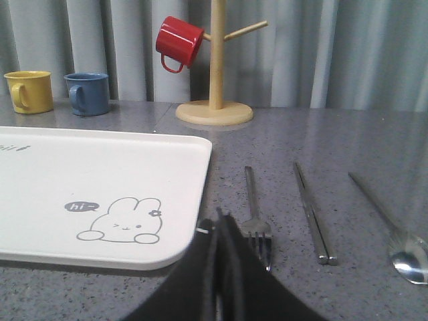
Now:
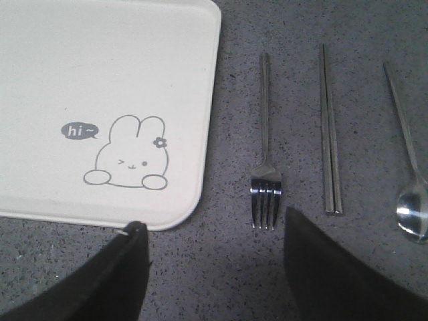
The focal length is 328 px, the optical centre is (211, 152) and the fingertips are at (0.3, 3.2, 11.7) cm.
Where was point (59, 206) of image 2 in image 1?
[47, 253]
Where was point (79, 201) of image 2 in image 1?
[68, 252]
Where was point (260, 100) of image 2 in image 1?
[247, 190]
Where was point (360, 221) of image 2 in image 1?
[357, 269]
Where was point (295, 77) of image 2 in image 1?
[276, 179]
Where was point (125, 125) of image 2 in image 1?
[124, 203]
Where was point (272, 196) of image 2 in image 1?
[263, 242]
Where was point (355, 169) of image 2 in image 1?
[342, 233]
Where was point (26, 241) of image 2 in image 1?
[2, 283]
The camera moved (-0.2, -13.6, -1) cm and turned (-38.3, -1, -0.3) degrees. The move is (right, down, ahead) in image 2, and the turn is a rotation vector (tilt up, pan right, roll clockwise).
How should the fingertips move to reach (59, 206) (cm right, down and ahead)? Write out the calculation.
In image 1: (47, 253)
Lens distortion: small
Corrected for the turn = (47, 253) rotated by (38.3, 1, 0.3) degrees = (50, 24)
Shift in y = 24 - 206 = -182 px
Pixels from centre = 24 - 152 = -128 px
Depth = (focal length · move down - pixels from centre · move ahead) / shift = (328 · (-13.6) - (-128) · (-1)) / (-182) = (-4460.8 - 128) / (-182) = -4588.8 / (-182) = 25.2 cm
Right of the camera ≈ -11.5 cm
Down from the camera ≈ 4.1 cm
From the fingertips = (right, down, depth) - fingertips = (-11.5, 4.1, 25.2) - (0.3, 3.2, 11.7) = (-11.8, 0.9, 13.5) cm
Would the fingertips close on that exact spot? no
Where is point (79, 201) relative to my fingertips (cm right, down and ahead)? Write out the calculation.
In image 1: (68, 252)
Lens distortion: small
Corrected for the turn = (68, 252) rotated by (38.3, 1, 0.3) degrees = (71, 23)
Shift in y = 23 - 201 = -178 px
Pixels from centre = 23 - 152 = -129 px
Depth = (focal length · move down - pixels from centre · move ahead) / shift = (328 · (-13.6) - (-129) · (-1)) / (-178) = (-4460.8 - 129) / (-178) = -4589.8 / (-178) = 25.8 cm
Right of the camera = (x - centre x) · depth / focal length = (79 - 211) · 25.8 / 328 = -10.4 cm
Down from the camera = (y - centre y) · depth / focal length = (201 - 152) · 25.8 / 328 = 3.9 cm
From the fingertips = (right, down, depth) - fingertips = (-10.4, 3.9, 25.8) - (0.3, 3.2, 11.7) = (-10.7, 0.7, 14.1) cm
Would the fingertips close on that exact spot? no
